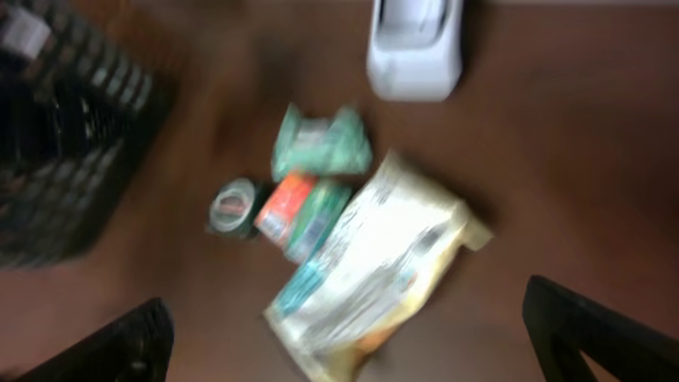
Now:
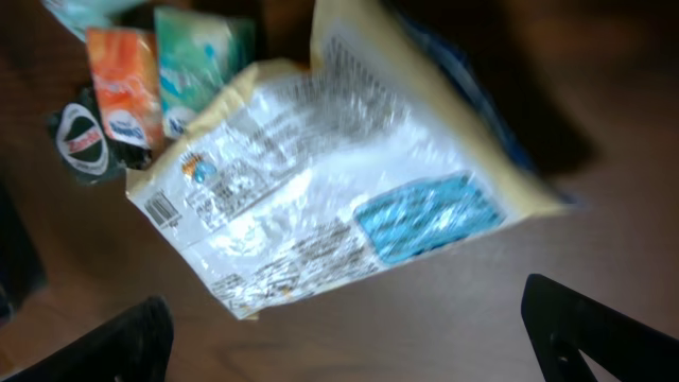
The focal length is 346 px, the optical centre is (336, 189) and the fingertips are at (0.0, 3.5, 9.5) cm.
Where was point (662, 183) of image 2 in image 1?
out of view
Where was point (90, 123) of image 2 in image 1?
[242, 204]
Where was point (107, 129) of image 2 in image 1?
[258, 219]
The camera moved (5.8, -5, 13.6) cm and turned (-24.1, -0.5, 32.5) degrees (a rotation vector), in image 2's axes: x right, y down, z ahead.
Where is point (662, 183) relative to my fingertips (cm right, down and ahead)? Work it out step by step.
Same point in image 1: out of view, so can't triangulate
Depth by eye: about 13.4 cm
Right of the camera: about 12.8 cm
Down from the camera: about -0.3 cm
Offset = (right, down, depth) - fingertips = (12.8, -0.3, 13.4) - (0.0, 3.5, 9.5) = (12.8, -3.8, 3.9) cm
Between the fingers? no
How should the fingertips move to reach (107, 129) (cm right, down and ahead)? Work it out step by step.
Same point in image 1: (258, 219)
Lens distortion: small
With the camera's turn undone = (258, 219) rotated by (24.1, 0.5, -32.5) degrees = (247, 116)
Parallax in x = 247 - 107 = 140 px
Pixels from centre = 247 - 336 = -89 px
Depth = (focal length * move right - pixels from centre * move ahead) / parallax = (346 * 5.8 - (-89) * 13.6) / 140 = (2006.8 - (-1210.4)) / 140 = 3217.2 / 140 = 23.0 cm
Right of the camera: about -15.4 cm
Down from the camera: about -4.0 cm
Offset = (right, down, depth) - fingertips = (-15.4, -4.0, 23.0) - (0.0, 3.5, 9.5) = (-15.4, -7.5, 13.5) cm
Between the fingers? no
